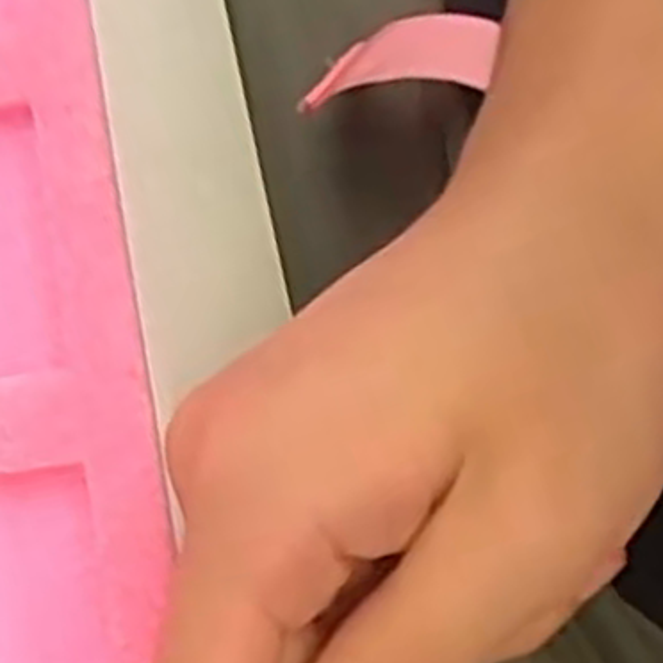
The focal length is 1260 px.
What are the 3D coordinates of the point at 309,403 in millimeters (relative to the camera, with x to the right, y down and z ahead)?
(-4, 12, 201)

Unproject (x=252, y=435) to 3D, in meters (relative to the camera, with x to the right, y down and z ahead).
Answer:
(-0.013, 0.017, 0.202)

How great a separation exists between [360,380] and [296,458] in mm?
16

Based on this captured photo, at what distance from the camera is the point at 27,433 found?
25.7 cm

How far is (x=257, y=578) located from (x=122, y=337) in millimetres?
85

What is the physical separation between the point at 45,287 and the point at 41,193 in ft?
0.076

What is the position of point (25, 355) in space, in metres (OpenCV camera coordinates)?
(-0.066, 0.005, 0.266)

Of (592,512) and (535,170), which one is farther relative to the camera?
(535,170)

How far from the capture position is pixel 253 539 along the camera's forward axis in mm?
197

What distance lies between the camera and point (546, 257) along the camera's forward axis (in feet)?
0.699

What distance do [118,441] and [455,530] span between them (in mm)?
86

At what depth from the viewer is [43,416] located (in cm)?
25.8

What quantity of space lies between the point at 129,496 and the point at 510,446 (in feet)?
0.291

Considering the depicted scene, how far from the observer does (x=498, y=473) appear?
0.200 metres

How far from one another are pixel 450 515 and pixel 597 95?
9.0cm

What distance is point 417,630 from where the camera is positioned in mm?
200

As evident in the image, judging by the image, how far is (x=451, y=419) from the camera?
0.200 metres

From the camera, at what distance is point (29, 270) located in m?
0.274

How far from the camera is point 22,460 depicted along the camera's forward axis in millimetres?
255

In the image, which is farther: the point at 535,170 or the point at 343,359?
the point at 535,170
